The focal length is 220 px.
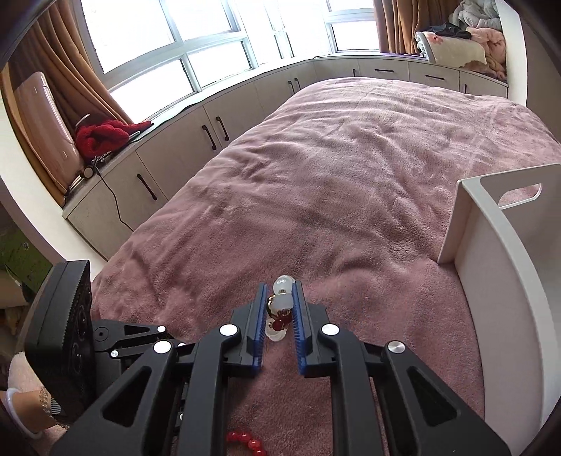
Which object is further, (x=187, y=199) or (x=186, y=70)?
(x=186, y=70)

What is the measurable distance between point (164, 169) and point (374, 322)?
0.854m

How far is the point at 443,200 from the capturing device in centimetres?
19.2

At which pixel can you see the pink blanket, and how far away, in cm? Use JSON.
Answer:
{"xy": [351, 175], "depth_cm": 25.5}

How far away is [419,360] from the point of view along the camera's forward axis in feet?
0.188

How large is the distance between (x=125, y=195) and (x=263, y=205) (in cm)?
66.5

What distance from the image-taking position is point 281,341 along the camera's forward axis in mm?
160

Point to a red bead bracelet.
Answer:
(245, 440)

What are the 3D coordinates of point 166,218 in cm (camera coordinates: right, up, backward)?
(-18.3, 2.4, -31.3)

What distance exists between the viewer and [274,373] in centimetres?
14.4

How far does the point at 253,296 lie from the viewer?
0.629 ft

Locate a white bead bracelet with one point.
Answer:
(282, 305)

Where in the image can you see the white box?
[491,267]

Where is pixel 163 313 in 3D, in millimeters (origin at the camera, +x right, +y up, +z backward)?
(-133, -90, -207)

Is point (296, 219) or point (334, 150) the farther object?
point (334, 150)

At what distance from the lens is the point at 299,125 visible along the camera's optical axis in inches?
15.22

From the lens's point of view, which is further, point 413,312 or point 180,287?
point 180,287

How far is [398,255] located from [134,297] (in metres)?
0.312

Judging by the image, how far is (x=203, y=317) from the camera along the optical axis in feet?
0.627

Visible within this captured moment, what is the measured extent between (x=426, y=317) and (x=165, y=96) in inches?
66.91

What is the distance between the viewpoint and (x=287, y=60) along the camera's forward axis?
1.472m
